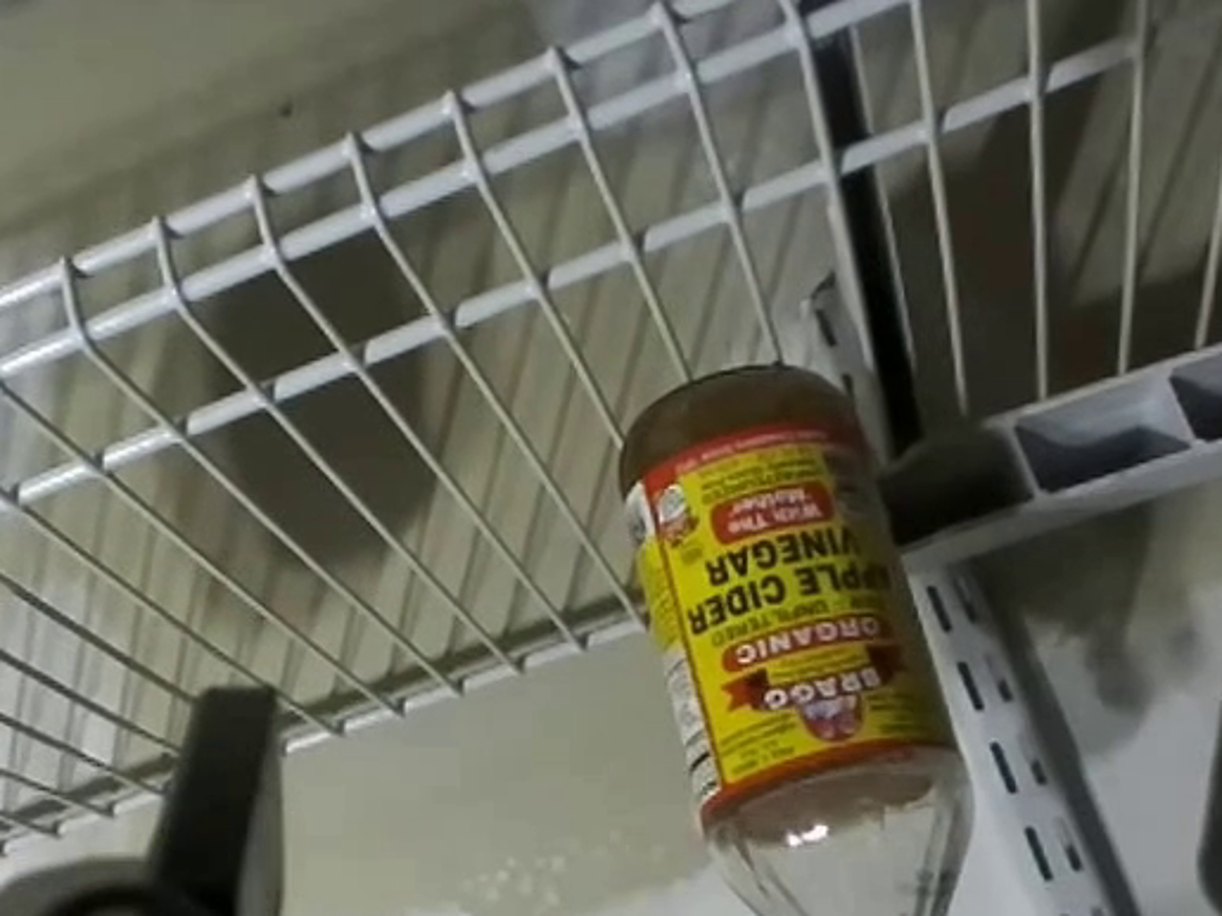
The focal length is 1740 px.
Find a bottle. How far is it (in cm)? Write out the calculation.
Position in the image: (798, 625)
Edges: (687, 758), (935, 686)
Span in pixels = √((935 − 687)² + (758 − 686)²) = 258 px
Actual span ≈ 6.6 cm
Distance = focal length × actual span ÷ span in pixels = 1740 × 6.6 ÷ 258 = 44.5 cm
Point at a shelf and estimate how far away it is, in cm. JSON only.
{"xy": [264, 245], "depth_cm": 40.2}
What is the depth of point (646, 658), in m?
0.673
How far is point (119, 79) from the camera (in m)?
0.873
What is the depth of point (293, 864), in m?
0.696
